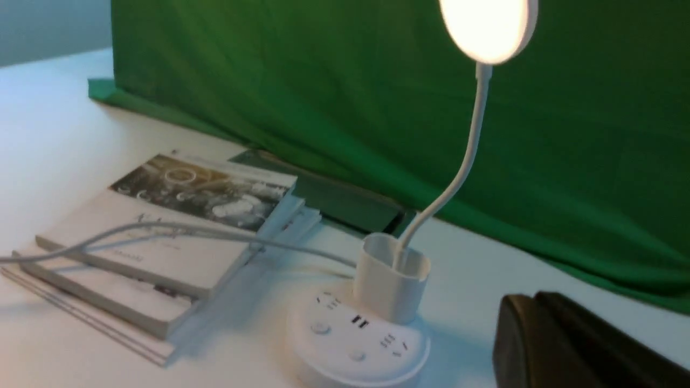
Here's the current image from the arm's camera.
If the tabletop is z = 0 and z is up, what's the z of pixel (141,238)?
4.5 centimeters

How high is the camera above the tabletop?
35.7 centimeters

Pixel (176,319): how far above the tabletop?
2.2 centimeters

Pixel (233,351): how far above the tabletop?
0.0 centimeters

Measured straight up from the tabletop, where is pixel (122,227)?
5.1 centimeters

